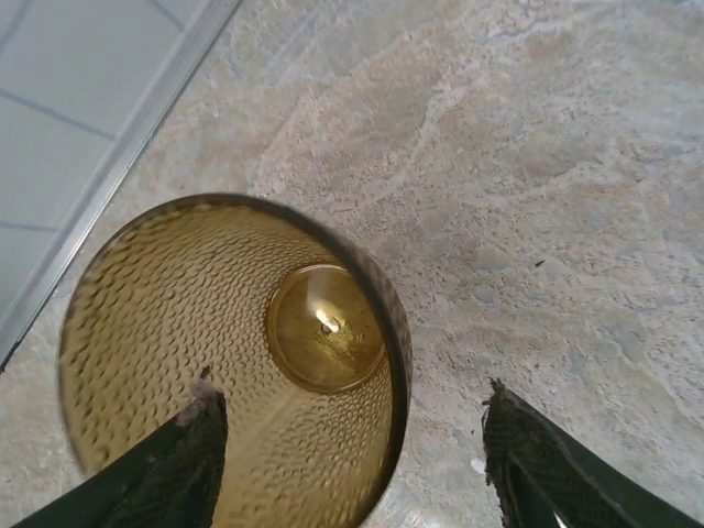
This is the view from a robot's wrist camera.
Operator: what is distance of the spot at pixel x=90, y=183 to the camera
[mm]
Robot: About 208 millimetres.
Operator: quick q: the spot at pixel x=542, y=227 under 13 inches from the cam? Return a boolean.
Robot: True
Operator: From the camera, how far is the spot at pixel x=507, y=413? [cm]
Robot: About 8.4 centimetres.
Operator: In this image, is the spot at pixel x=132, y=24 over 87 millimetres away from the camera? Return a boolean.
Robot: True
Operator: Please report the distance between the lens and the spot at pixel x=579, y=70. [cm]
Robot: About 14.1 centimetres.
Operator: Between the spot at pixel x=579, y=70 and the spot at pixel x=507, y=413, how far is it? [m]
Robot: About 0.118 metres.
